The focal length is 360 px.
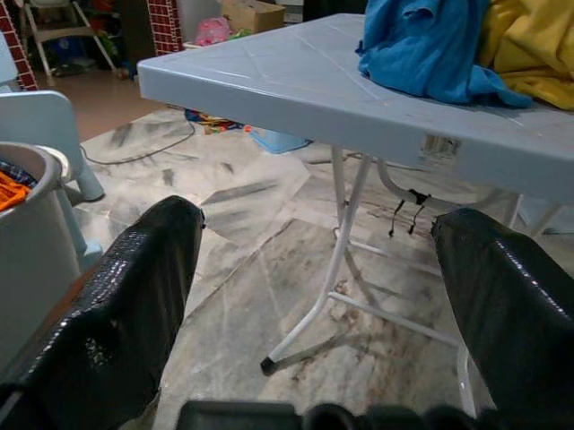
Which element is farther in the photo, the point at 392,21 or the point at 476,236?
the point at 392,21

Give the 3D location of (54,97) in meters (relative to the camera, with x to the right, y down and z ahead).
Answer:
(-0.456, -0.225, 0.716)

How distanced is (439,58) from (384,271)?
0.89m

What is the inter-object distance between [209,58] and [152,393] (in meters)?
0.49

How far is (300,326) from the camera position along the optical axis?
91.4 cm

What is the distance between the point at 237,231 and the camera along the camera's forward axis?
4.361 feet

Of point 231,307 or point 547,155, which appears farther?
point 231,307

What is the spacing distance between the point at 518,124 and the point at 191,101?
0.35m

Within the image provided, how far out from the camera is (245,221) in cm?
137.3

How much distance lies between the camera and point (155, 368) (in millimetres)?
73

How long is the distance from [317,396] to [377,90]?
726 millimetres

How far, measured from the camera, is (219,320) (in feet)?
3.34

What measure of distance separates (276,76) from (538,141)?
0.922 ft

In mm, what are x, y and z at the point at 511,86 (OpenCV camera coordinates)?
(248, -137, 397)

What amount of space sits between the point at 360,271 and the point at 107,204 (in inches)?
40.10

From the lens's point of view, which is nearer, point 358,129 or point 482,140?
point 482,140

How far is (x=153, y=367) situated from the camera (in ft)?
0.24

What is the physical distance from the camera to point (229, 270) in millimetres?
1172

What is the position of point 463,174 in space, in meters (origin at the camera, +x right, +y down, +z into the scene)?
(0.163, -0.034, 0.333)

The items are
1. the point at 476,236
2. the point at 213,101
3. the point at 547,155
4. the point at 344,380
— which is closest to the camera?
the point at 476,236

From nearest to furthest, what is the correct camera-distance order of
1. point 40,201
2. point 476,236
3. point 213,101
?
point 476,236, point 213,101, point 40,201

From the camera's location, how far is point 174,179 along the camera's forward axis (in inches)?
63.19

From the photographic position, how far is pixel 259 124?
16.25 inches
